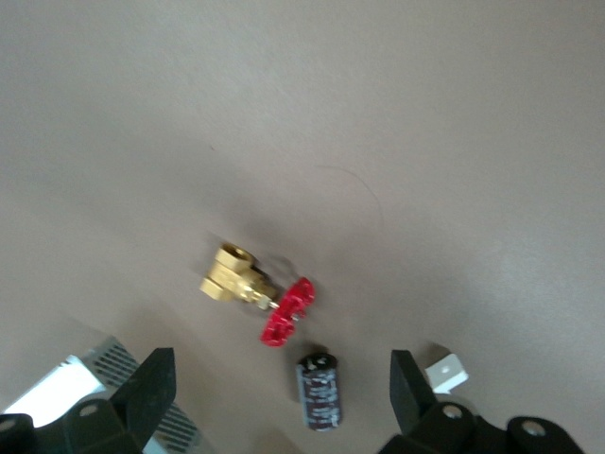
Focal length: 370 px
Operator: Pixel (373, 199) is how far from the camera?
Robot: The camera is 10.1 inches from pixel (373, 199).
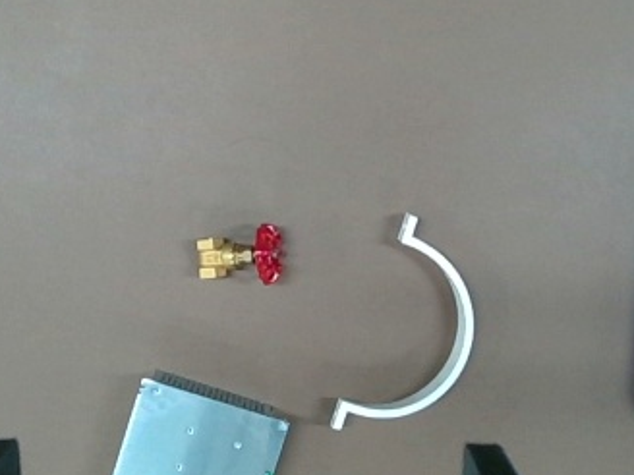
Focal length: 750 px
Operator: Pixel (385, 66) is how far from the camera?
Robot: The camera is 26.2 inches from pixel (385, 66).
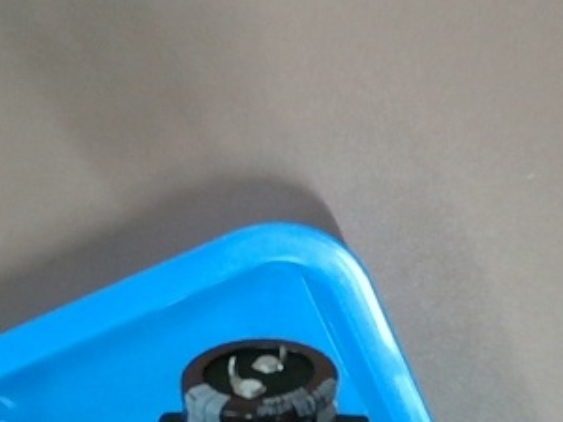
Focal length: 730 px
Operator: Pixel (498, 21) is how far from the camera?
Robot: The camera is 10.4 inches from pixel (498, 21).
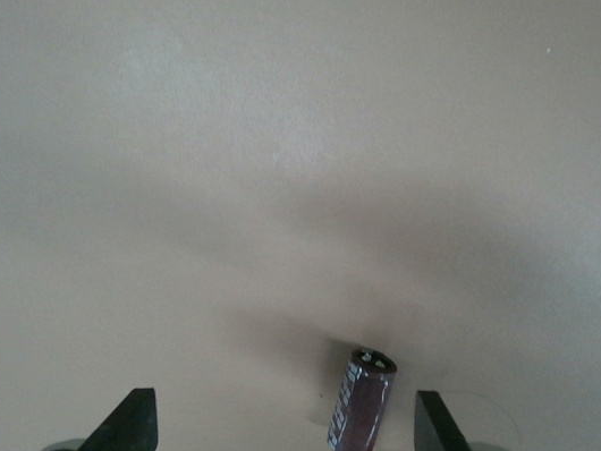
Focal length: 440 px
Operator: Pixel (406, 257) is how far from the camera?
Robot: The camera is 10.7 inches from pixel (406, 257).
